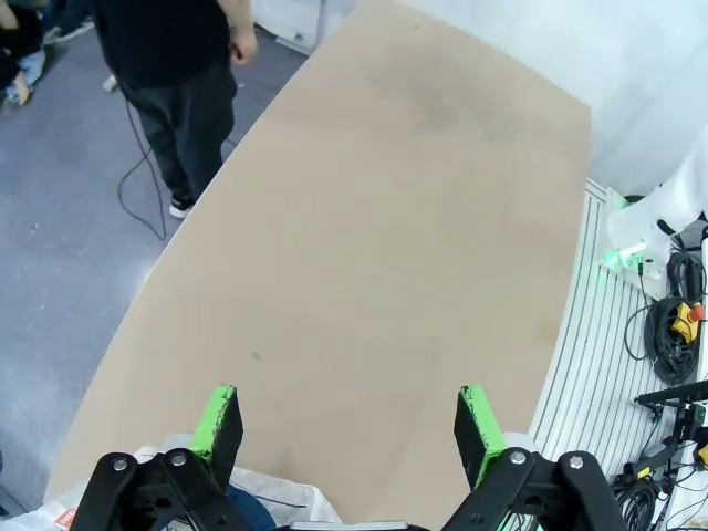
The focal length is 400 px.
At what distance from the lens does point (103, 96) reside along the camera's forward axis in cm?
146.3

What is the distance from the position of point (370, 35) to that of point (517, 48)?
2.083 ft

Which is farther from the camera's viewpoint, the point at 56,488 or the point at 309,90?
the point at 309,90

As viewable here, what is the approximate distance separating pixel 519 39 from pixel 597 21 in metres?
0.268

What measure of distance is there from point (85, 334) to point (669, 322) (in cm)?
175.6

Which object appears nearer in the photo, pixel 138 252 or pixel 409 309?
pixel 409 309

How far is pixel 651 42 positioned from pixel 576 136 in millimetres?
526

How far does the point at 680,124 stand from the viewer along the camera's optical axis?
92.9 centimetres

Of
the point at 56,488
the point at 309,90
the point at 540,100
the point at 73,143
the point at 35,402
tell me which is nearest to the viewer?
the point at 56,488

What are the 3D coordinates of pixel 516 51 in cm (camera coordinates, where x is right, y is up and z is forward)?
(51.9, 70.1, 107.4)

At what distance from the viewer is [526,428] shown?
534 mm

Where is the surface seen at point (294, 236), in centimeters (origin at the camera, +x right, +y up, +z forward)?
(-8.3, 5.0, 56.6)

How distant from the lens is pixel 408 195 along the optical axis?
61.8 cm

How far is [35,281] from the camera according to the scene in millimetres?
1167

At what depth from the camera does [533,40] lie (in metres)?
1.007

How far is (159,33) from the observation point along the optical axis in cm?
66.0

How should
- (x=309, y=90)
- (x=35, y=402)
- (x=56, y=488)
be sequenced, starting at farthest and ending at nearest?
(x=35, y=402)
(x=309, y=90)
(x=56, y=488)

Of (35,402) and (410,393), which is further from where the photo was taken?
(35,402)

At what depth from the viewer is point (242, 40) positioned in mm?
789

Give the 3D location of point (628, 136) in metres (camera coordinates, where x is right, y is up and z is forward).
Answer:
(0.951, 0.464, 1.100)

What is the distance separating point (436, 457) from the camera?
501 millimetres

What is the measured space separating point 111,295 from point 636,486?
1589mm

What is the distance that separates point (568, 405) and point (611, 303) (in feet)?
0.897
